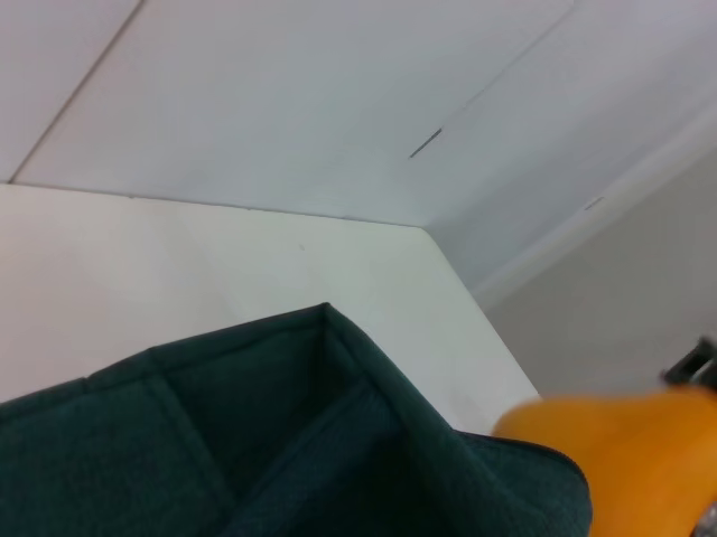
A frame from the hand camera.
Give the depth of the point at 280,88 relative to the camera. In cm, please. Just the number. 46.9
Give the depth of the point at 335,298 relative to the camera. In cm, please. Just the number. 62.3
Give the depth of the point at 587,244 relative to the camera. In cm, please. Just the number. 144.2
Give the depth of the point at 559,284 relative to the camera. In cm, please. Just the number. 147.8
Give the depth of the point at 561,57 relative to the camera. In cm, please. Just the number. 65.4
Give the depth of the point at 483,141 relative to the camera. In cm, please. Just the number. 74.0
